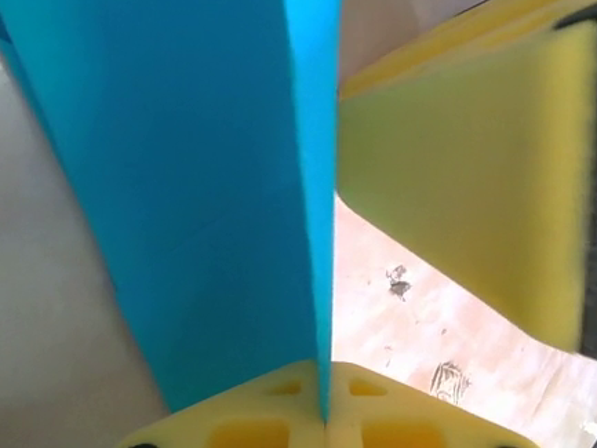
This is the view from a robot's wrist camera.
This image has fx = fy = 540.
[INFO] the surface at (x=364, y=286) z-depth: 12.3 cm
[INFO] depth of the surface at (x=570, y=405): 21.2 cm
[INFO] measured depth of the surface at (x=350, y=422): 7.0 cm
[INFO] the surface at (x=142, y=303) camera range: 8.9 cm
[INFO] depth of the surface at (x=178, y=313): 9.0 cm
